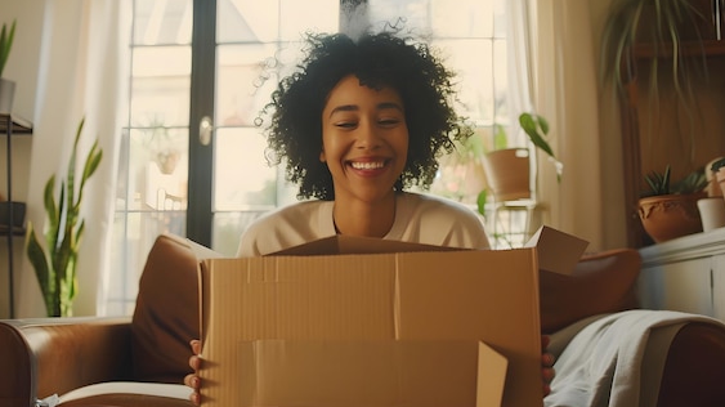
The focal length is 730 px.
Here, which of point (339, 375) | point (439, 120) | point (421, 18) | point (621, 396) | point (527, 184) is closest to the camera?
point (339, 375)

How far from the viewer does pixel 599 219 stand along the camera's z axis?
9.59ft

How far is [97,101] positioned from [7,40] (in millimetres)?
553

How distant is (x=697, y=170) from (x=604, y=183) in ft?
1.18

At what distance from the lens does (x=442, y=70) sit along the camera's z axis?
1.81 meters

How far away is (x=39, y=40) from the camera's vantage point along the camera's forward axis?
11.2 ft

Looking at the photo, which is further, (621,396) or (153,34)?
(153,34)

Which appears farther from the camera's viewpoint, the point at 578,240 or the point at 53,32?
the point at 53,32

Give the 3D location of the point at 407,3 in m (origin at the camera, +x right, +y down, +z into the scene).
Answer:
(0.21, -0.92, 3.35)

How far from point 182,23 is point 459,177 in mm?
1492

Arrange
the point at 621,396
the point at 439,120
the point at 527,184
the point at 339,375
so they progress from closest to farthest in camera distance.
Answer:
the point at 339,375 < the point at 621,396 < the point at 439,120 < the point at 527,184

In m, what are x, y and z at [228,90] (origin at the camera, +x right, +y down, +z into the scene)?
(-0.62, -0.52, 3.37)

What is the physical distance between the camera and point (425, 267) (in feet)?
2.72

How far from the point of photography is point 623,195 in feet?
10.0

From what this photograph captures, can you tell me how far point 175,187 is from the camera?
333 cm

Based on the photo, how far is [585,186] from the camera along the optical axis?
9.73 ft

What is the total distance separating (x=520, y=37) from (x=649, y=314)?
194 cm

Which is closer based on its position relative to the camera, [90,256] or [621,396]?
[621,396]

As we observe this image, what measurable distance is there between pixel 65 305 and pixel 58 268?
152 millimetres

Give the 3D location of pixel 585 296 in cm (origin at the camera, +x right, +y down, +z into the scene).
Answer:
(61, 25, 198)

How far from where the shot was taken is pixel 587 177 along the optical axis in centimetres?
296

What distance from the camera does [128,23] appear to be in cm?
330

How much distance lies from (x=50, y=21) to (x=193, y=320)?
2.09 m
